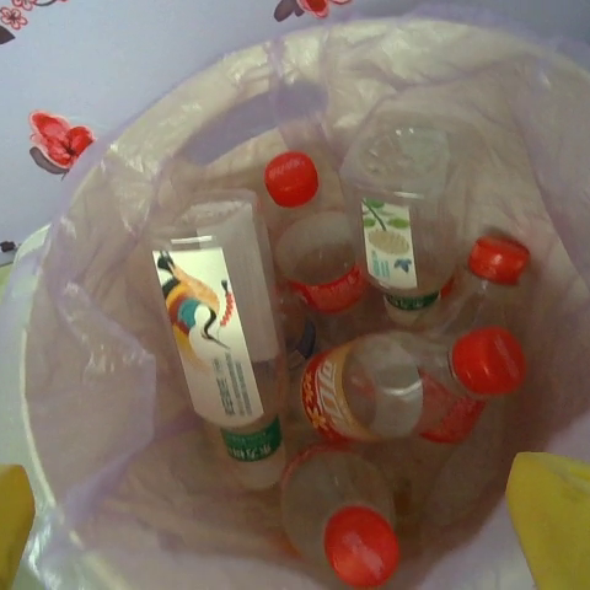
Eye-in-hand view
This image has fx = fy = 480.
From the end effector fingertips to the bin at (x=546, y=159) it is 16.5cm.
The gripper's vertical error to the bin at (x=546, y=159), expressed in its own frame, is 4.4cm up.
